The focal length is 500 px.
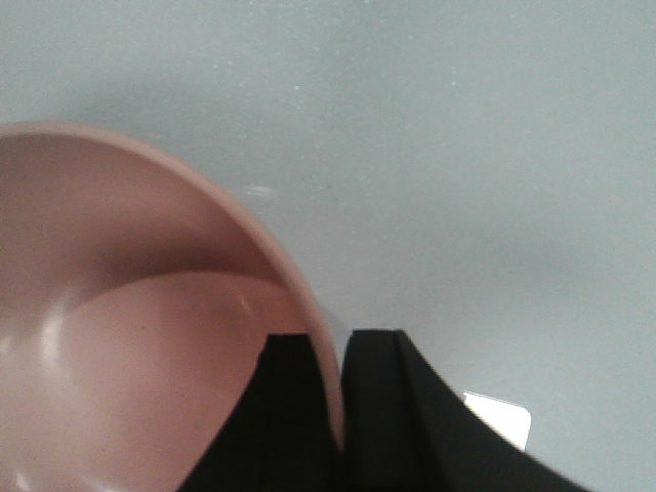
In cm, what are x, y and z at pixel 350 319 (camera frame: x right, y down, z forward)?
(0.9, 2.9, 17.4)

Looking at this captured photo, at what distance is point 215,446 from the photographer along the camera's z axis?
0.257 feet

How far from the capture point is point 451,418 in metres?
0.08

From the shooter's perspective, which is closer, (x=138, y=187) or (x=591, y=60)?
(x=138, y=187)

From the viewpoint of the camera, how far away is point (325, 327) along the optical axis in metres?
0.17

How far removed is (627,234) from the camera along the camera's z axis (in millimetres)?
164

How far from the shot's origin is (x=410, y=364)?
0.327 ft

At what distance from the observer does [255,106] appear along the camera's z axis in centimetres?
17.8

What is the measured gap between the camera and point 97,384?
0.526 feet

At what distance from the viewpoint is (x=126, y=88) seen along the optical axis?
186 millimetres

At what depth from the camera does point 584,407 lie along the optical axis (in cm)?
16.5

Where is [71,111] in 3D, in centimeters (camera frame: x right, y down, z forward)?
(-9.4, -4.5, 18.8)

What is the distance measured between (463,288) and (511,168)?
0.04 metres

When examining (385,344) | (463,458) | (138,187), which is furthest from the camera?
(138,187)

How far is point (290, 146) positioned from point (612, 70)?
4.27 inches

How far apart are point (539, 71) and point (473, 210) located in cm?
5.1

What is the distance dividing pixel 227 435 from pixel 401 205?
0.11 meters

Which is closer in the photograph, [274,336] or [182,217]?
[274,336]

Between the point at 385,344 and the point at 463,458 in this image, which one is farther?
the point at 385,344

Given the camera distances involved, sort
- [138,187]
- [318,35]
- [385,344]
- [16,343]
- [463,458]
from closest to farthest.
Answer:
[463,458], [385,344], [138,187], [16,343], [318,35]

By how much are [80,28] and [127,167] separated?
0.303 ft

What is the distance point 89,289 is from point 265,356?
0.09m

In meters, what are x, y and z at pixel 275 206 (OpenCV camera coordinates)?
(-0.017, -0.010, 0.176)
